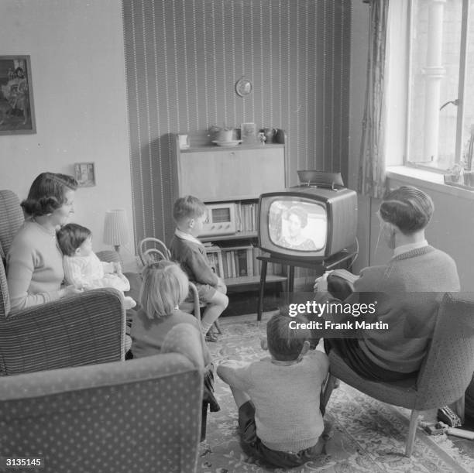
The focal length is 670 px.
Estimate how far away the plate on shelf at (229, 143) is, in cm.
498.8
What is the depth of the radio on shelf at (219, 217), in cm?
497.3
